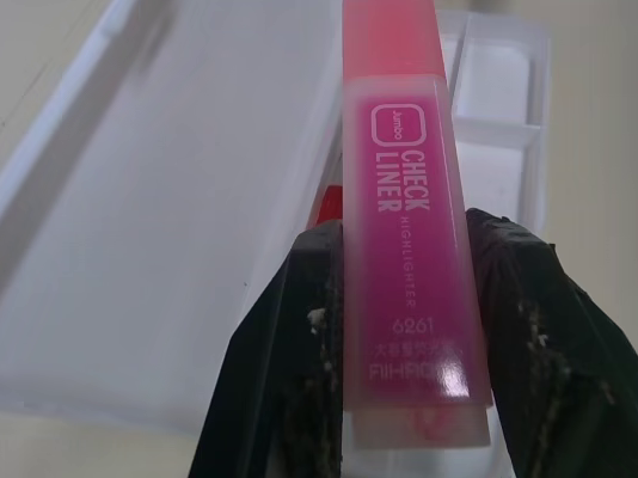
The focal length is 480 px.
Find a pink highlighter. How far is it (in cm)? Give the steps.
Location: (409, 228)
Edges: (343, 216), (465, 215)
Apparent size = √((465 - 343)² + (216 - 215)²) = 122 px
Actual size ≈ 2.4 cm
Distance = focal length × actual size / apparent size = 480 × 2.4 / 122 = 9.4 cm
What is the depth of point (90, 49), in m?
0.110
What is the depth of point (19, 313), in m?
0.101
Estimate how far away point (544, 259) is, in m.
0.075
